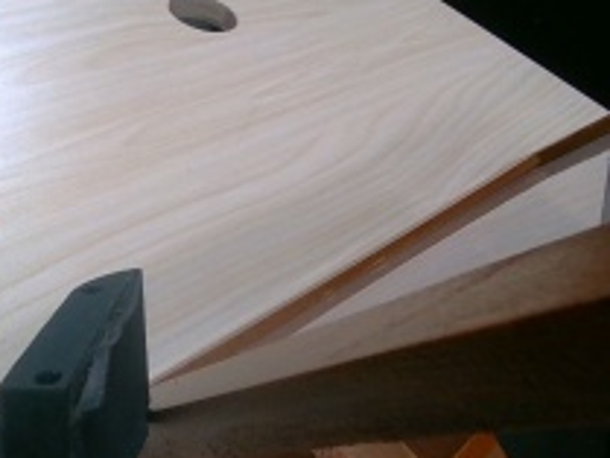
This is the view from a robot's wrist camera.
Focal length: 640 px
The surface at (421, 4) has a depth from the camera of 23 in.
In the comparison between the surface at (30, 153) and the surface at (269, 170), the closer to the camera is the surface at (30, 153).
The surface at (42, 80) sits 14 in from the camera.
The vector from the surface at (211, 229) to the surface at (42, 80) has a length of 5 in.
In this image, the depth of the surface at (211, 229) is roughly 12 in.
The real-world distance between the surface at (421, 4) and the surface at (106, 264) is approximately 17 in.
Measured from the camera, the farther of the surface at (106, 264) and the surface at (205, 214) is the surface at (205, 214).
